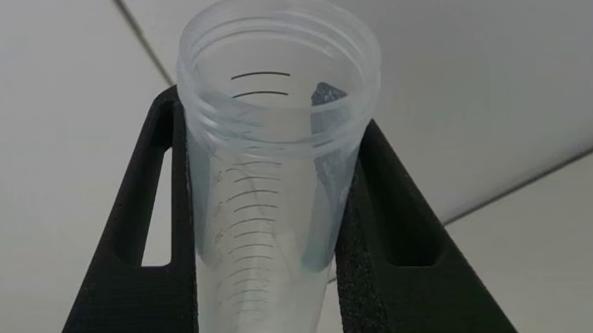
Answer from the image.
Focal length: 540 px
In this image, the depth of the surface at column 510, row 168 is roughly 52.7cm.
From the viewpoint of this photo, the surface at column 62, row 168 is 33.8cm away.
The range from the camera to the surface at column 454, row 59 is 40.2cm.
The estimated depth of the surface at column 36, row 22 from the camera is 26.3cm.
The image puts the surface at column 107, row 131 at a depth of 33.3cm.
